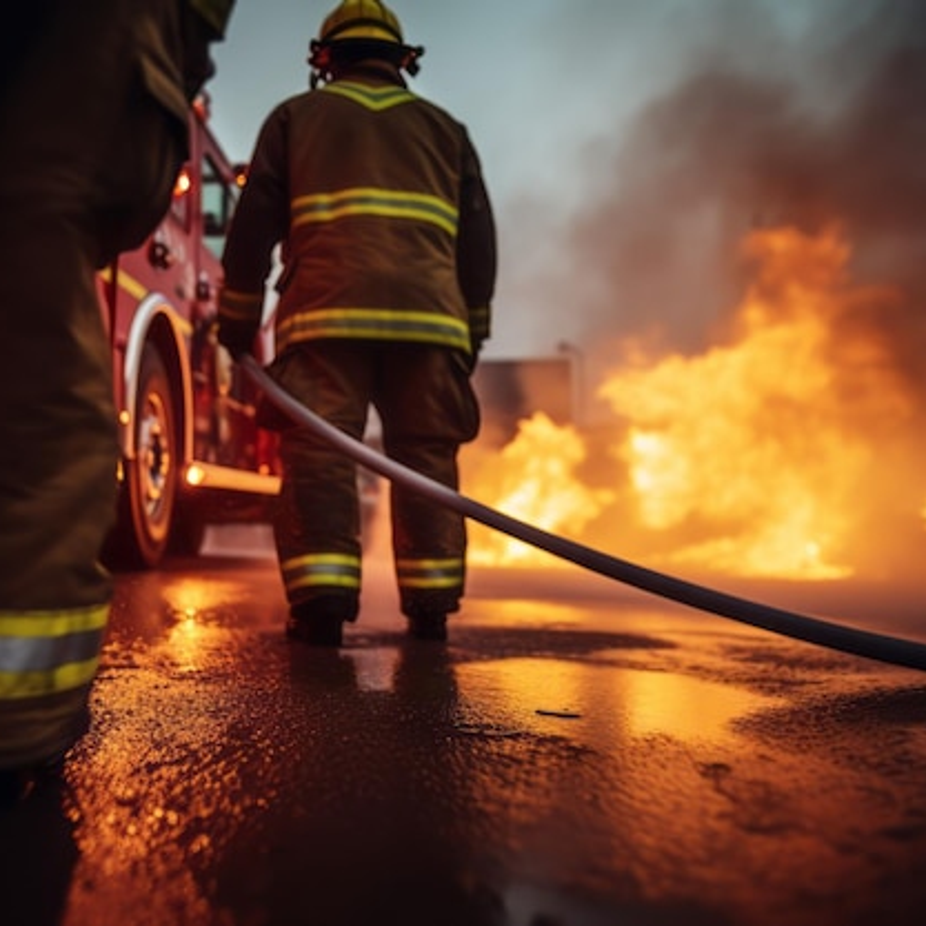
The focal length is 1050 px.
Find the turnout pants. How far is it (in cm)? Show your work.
Pixel: (331, 478)
Edges: (354, 614), (378, 343)
Apparent size = sqrt((378 - 354)**2 + (614 - 343)**2) = 272 px
True size ~ 72.9 cm
Depth = focal length * true size / apparent size = 1050 * 72.9 / 272 = 281.4 cm
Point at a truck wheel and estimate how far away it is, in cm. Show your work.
Pixel: (149, 474)
Edges: (136, 567), (158, 351)
Apparent size = sqrt((158 - 136)**2 + (567 - 351)**2) = 217 px
True size ~ 86.9 cm
Depth = focal length * true size / apparent size = 1050 * 86.9 / 217 = 420.5 cm
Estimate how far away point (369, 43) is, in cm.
294.4
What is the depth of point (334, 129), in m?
2.782
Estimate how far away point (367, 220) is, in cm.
276.5
